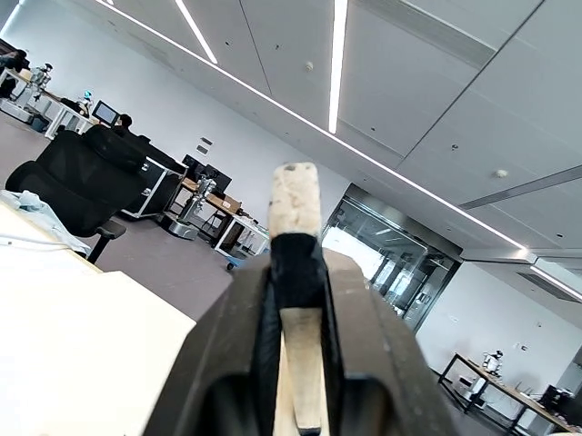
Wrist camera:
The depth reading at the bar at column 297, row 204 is 0.071 meters.
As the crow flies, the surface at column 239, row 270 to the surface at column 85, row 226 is 1.660 meters.
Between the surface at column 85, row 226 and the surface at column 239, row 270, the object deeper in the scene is the surface at column 85, row 226.
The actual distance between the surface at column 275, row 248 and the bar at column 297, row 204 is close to 0.013 meters.
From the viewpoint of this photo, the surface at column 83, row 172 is 1.445 meters away.
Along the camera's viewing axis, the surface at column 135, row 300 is 0.641 meters out.
